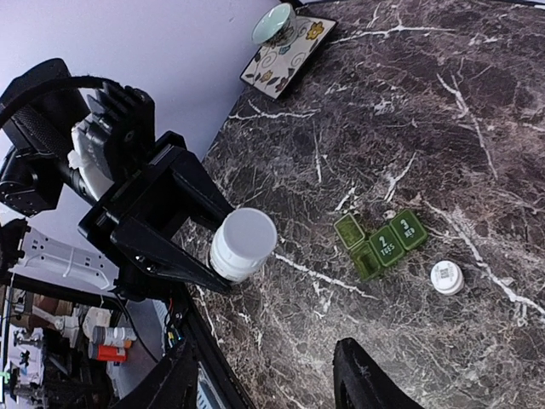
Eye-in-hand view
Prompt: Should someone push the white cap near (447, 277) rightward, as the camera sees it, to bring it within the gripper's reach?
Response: No

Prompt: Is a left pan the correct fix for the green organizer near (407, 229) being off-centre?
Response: No

